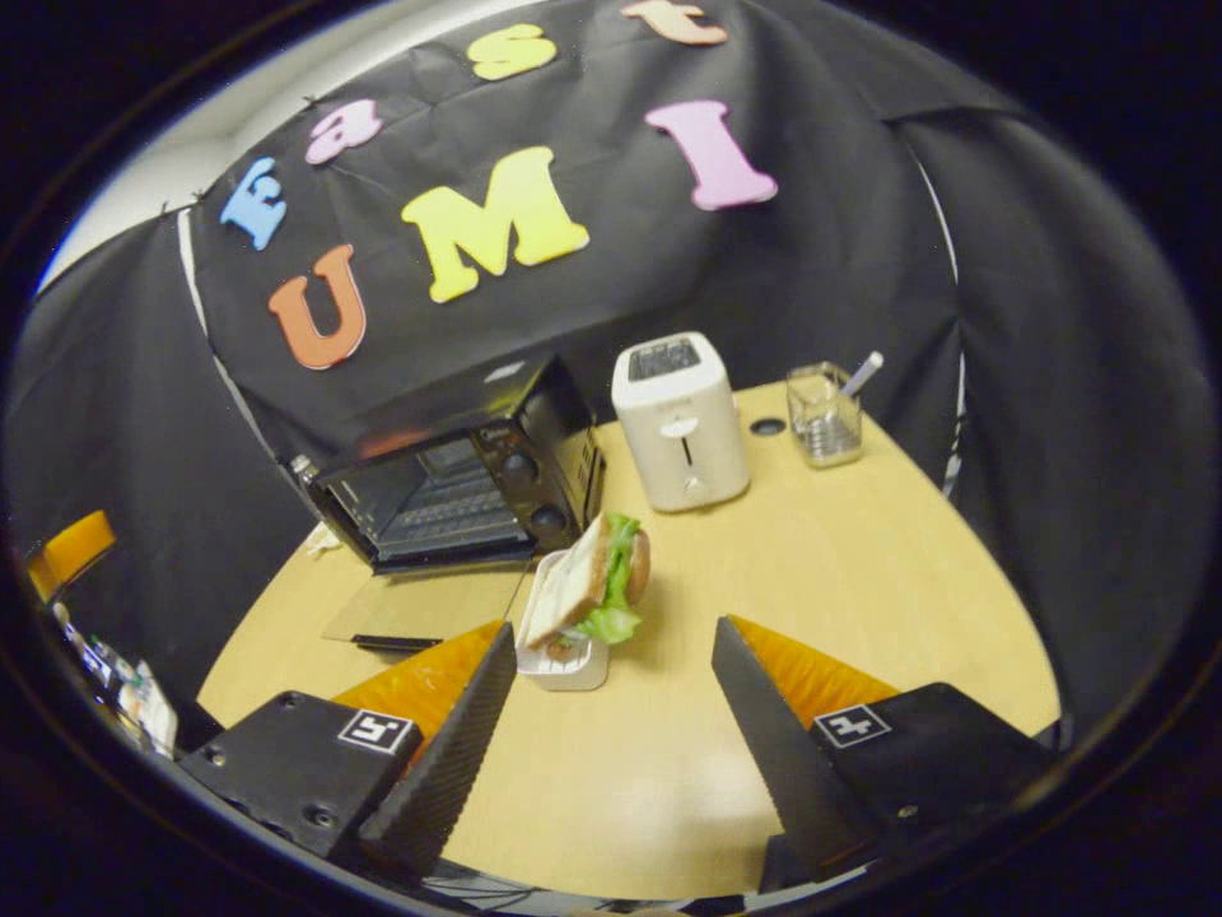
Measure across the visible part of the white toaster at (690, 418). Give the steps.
Actual size: about 12.1 cm
Opposite edges: (626, 435), (734, 408)
Apparent size = sqrt((734 - 626)^2 + (435 - 408)^2) = 111 px
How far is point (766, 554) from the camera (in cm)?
37.0
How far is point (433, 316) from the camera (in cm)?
78.8
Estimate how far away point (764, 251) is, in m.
0.63
